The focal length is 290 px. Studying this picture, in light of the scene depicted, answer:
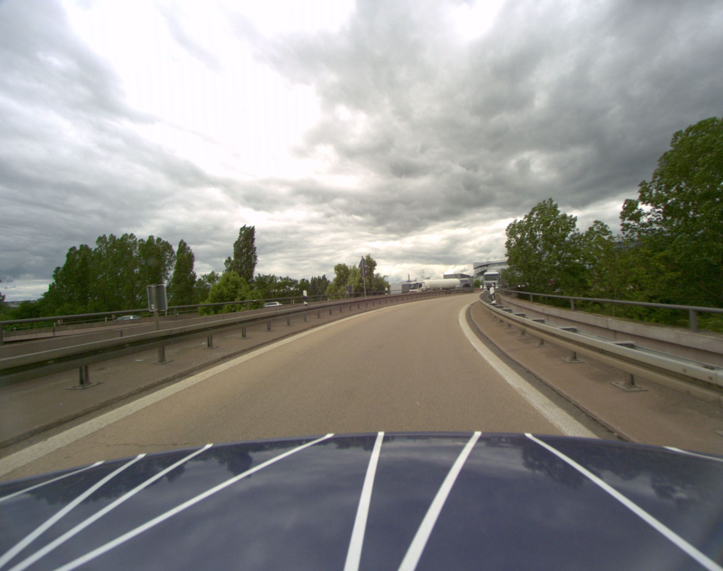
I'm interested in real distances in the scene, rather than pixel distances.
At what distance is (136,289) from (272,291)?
3141cm

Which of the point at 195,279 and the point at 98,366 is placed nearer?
the point at 98,366

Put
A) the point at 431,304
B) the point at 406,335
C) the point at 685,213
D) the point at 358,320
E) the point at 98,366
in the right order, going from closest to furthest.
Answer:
the point at 98,366, the point at 406,335, the point at 358,320, the point at 431,304, the point at 685,213

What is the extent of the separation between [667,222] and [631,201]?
5.92m

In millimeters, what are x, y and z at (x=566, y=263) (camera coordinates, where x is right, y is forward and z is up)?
(24535, 32405, 2584)

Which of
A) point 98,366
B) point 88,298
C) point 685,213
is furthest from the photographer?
point 88,298

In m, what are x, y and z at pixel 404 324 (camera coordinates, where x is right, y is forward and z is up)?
(1.76, 11.07, -1.55)

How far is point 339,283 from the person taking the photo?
32.5m

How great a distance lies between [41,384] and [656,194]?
156ft

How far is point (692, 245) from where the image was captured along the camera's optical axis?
83.2 feet

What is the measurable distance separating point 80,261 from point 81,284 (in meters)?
5.70

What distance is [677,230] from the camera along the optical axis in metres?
26.1

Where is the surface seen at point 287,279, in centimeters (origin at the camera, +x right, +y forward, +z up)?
(-1368, 5545, 97)

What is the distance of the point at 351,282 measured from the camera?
95.3ft

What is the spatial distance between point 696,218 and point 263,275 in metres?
61.1

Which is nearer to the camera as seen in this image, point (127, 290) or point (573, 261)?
point (573, 261)

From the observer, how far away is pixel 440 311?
1586 cm

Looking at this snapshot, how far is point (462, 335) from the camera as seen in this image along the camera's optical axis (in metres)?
8.56

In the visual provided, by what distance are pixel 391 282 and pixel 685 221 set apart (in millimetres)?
29619

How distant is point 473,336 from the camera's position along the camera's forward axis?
8339mm

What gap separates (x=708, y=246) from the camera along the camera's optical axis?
23.9 metres

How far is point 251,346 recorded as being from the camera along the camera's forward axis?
312 inches
